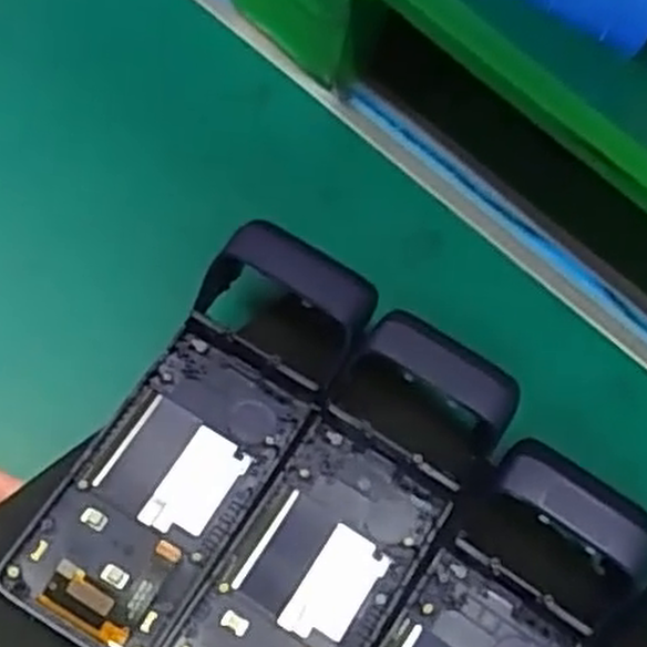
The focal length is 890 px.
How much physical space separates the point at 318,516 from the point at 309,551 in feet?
0.058

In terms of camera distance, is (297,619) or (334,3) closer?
(297,619)

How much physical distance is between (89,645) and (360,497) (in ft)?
0.484

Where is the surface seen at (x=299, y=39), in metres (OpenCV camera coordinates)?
(-0.015, -0.167, 0.545)

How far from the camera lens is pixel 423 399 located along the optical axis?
1.530ft

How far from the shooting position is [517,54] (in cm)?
46.2

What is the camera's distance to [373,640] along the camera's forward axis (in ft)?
1.350

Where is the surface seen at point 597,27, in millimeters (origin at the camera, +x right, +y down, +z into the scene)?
(133, -143, 453)

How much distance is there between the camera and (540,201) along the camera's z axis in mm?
543

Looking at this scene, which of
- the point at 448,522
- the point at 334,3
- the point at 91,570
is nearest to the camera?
the point at 91,570

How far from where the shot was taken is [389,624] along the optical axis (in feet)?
1.364

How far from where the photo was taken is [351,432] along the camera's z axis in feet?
1.482

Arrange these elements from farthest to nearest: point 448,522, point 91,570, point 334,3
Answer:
point 334,3 → point 448,522 → point 91,570

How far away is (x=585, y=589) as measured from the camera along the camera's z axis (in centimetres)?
43.8

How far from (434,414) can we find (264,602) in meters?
0.131

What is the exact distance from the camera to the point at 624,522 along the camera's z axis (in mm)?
402

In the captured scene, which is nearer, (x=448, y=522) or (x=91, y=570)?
(x=91, y=570)

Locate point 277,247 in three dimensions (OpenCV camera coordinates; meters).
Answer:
(-0.024, -0.037, 0.447)

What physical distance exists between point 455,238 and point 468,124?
7.3 centimetres

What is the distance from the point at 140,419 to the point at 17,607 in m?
0.107

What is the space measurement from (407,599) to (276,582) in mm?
64

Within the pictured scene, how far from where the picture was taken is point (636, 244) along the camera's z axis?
0.525 m
